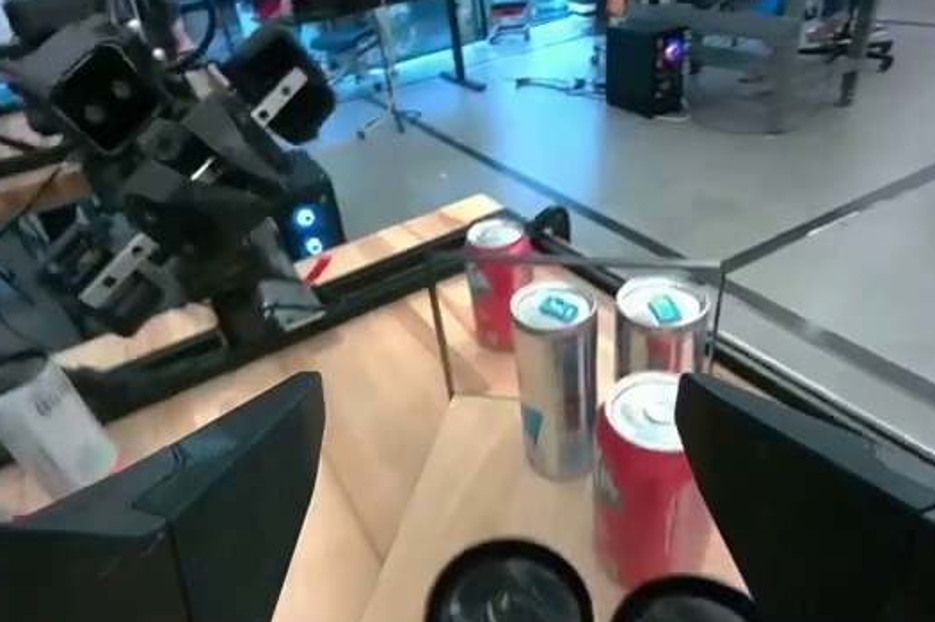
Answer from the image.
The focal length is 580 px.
How wide is the canned beverage at x=553, y=306, so I know how far to open the claw? Answer in cm.

4.8

which is deeper the red can at x=651, y=514 or the canned beverage at x=553, y=306

canned beverage

